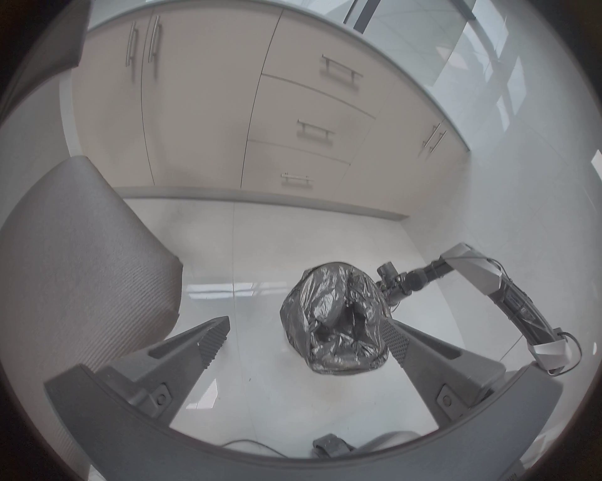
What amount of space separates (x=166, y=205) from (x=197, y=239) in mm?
271

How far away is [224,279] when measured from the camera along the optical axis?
1.732ft

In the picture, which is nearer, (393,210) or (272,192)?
(272,192)

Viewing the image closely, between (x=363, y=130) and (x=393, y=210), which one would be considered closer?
(x=363, y=130)

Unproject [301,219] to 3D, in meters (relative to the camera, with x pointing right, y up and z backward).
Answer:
(0.005, 0.108, -0.848)

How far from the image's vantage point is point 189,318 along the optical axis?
40.8 centimetres

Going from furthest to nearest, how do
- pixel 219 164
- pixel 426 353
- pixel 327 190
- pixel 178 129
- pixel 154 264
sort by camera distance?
pixel 327 190 → pixel 219 164 → pixel 178 129 → pixel 154 264 → pixel 426 353

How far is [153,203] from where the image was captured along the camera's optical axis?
593 millimetres

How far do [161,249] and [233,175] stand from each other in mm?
602

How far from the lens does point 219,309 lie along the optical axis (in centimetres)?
46.2

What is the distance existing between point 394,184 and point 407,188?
0.13 m

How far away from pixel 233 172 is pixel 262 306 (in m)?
0.52

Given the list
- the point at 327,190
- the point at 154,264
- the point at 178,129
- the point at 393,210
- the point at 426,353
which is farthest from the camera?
the point at 393,210

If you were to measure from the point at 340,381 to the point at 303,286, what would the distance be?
40.1 centimetres

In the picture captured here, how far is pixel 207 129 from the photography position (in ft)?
1.42

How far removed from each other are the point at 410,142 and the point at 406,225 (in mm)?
761

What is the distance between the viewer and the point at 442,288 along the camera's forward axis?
88.6 cm

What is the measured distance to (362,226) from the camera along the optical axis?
1.01 meters

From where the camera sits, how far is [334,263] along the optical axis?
40.6cm

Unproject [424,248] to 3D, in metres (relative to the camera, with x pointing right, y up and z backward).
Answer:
(0.938, -0.062, -1.046)

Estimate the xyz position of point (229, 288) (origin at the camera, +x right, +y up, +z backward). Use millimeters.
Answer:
(-240, -164, -514)

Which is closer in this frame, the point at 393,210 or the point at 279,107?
the point at 279,107

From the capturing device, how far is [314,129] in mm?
528
